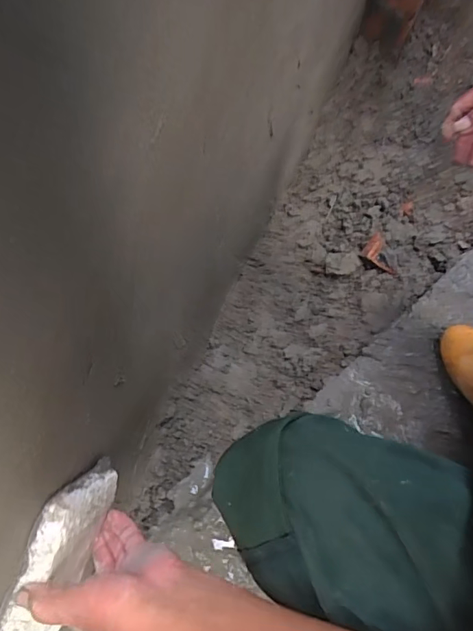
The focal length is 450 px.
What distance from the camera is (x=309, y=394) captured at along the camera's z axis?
2.397 ft

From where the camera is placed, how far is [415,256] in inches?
33.34

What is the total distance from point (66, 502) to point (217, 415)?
345mm

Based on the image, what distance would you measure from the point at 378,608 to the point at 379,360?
423 mm

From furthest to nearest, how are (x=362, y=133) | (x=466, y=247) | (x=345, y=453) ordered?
(x=362, y=133) > (x=466, y=247) > (x=345, y=453)

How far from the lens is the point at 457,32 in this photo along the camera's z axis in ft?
3.675

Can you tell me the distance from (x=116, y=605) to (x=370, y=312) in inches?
23.86

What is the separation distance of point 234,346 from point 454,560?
483mm

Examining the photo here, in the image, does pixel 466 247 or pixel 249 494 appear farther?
pixel 466 247

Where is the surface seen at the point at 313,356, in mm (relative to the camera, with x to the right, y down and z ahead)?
(131, 69, 766)

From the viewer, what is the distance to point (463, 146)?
549mm

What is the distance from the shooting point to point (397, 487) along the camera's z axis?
0.354m

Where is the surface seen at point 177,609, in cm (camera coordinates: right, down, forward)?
(-4.4, 21.9, 33.5)

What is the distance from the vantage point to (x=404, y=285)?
79.7 centimetres

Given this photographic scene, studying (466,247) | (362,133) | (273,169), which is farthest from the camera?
(362,133)

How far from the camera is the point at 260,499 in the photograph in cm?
36.3

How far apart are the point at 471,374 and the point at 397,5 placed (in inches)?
30.66

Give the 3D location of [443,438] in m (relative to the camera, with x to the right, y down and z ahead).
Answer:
(0.303, 0.180, 0.660)

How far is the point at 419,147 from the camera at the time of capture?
96.8 cm

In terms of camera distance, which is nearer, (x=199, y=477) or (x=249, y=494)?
(x=249, y=494)

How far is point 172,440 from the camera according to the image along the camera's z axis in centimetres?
67.1

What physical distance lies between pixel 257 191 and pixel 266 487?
0.472m

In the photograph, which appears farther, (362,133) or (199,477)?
(362,133)
